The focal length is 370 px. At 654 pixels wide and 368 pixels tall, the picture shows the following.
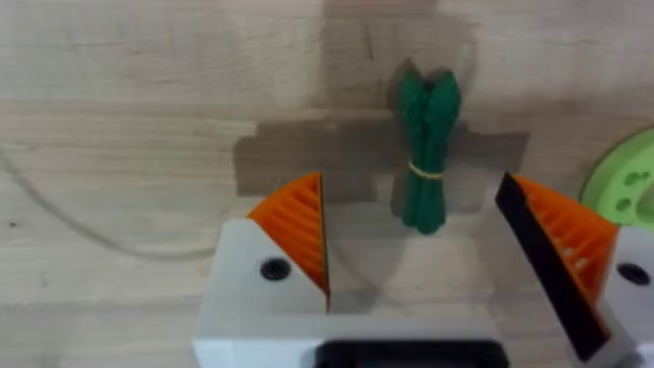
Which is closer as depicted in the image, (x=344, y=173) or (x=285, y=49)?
(x=285, y=49)

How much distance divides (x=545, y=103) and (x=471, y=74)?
5.3 centimetres

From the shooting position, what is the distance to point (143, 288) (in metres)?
0.249

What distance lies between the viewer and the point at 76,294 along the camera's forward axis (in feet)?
0.806

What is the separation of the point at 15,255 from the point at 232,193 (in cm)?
13.8

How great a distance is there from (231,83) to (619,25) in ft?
0.708

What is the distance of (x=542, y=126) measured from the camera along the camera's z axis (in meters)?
0.228

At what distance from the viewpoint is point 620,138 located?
23.8 cm

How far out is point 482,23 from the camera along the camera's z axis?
19.7 cm

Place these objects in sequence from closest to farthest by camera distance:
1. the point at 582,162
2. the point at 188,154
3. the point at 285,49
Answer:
the point at 285,49 → the point at 188,154 → the point at 582,162

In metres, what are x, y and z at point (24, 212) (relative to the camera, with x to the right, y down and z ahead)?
(-0.175, 0.014, 0.217)

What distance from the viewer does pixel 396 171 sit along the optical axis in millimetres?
231

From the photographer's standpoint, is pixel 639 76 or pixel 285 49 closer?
pixel 285 49

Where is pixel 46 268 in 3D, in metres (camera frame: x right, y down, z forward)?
(-0.175, 0.051, 0.234)

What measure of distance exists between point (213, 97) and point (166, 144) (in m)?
0.039

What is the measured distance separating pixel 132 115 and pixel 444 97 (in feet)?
0.550

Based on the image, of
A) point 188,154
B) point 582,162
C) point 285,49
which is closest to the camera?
point 285,49

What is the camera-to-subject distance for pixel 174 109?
201 mm

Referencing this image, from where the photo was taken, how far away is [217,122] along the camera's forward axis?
206mm

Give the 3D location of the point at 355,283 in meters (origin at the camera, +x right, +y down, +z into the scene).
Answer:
(0.022, 0.069, 0.268)

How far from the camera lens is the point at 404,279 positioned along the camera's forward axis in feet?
0.891

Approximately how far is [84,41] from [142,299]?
164mm

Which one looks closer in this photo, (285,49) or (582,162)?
(285,49)
